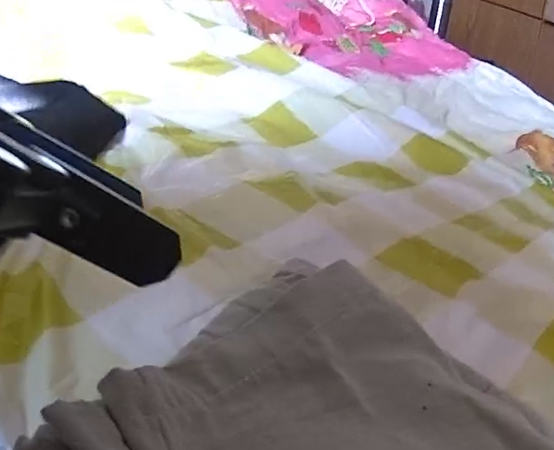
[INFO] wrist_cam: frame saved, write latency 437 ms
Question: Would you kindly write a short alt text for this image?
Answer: A folded greyish-brown garment on a yellow and white checked sheet, with a black gripper at the left.

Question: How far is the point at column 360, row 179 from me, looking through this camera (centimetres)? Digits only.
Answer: 47.9

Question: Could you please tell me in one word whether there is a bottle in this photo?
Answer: No

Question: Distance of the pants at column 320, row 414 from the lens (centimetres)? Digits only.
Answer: 18.1

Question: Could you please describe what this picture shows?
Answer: A greyish-brown piece of clothing lies on a yellow and white checked sheet, with black gripper parts at the left, bright pink patterned fabric at the top and brown wooden furniture in the top right corner.

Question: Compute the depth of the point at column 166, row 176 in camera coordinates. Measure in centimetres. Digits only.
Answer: 40.5

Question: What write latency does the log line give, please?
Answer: 437 ms

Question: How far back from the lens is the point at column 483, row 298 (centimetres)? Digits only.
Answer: 32.5

